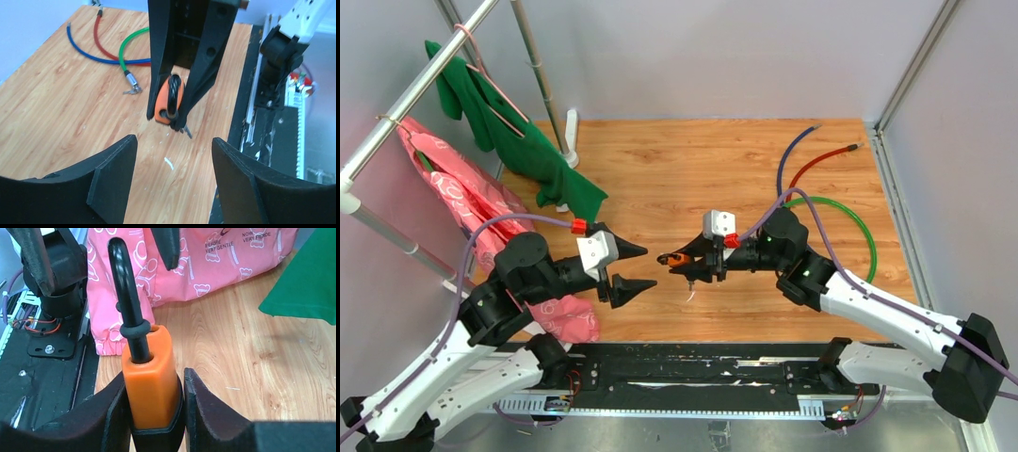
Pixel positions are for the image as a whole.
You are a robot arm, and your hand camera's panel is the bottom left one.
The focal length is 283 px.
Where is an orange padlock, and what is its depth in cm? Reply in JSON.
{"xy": [150, 372], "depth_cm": 9.9}
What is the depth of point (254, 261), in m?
0.561
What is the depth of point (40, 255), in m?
0.120
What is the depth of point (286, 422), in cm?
3.4
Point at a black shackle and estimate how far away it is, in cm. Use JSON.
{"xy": [123, 280], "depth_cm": 9.1}
